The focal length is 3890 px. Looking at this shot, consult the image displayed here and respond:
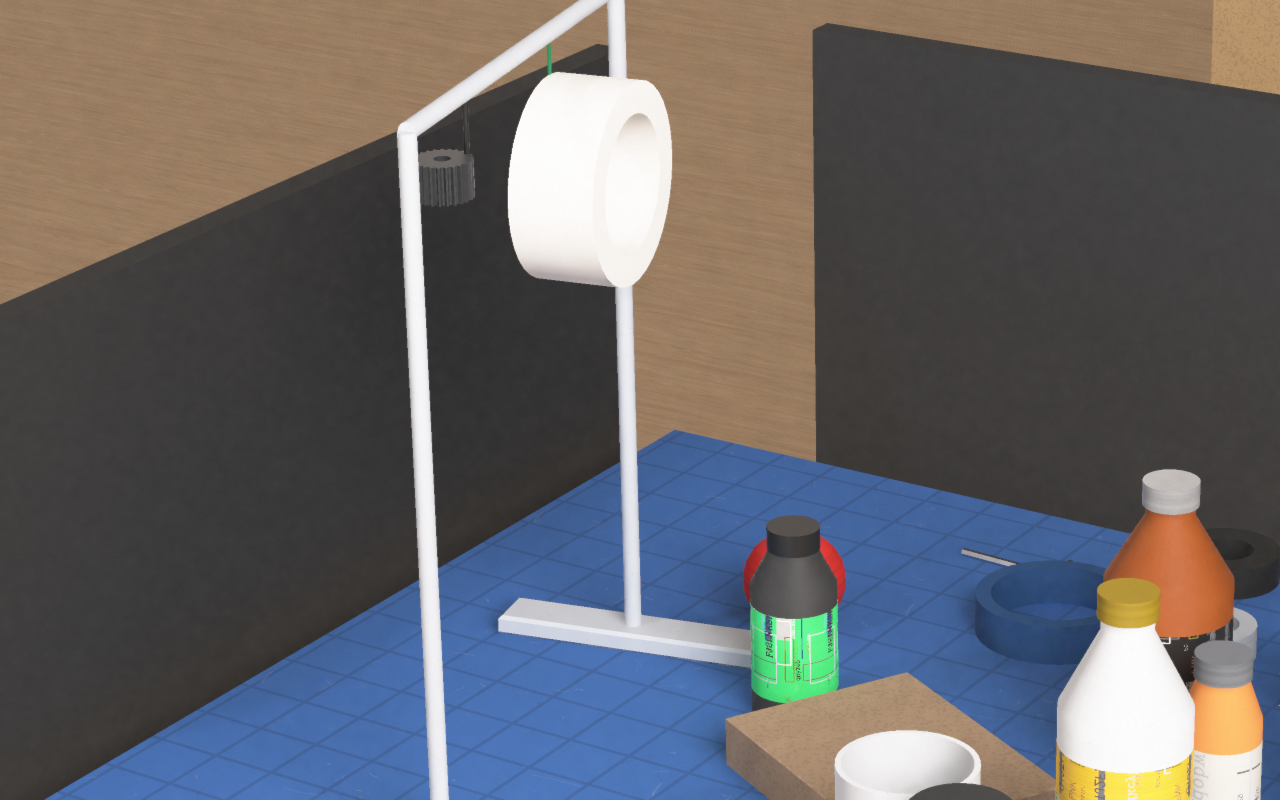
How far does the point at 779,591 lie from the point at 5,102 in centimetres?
461.1

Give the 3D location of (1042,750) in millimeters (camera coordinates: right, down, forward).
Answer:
(222, 193, 2143)

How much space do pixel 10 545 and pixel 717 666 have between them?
16.43 inches

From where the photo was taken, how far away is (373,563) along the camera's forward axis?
2.408m

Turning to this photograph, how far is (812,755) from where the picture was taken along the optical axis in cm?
208.0

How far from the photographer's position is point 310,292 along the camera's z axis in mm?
2302

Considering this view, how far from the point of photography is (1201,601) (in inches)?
79.28

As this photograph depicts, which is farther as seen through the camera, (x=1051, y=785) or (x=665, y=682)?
(x=665, y=682)

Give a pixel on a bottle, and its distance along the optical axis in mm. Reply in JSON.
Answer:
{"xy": [1226, 723], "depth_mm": 1973}

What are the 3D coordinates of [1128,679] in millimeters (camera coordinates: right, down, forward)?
(233, 133, 1851)

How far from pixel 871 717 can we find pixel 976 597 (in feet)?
0.589

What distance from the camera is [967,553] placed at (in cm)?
238.6

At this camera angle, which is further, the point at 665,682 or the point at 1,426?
the point at 665,682

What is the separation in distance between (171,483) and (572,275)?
1.017ft

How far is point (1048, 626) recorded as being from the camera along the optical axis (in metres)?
2.236

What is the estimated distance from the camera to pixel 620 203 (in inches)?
82.94

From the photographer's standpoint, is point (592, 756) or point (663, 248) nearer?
point (592, 756)

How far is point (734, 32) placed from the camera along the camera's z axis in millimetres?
6857
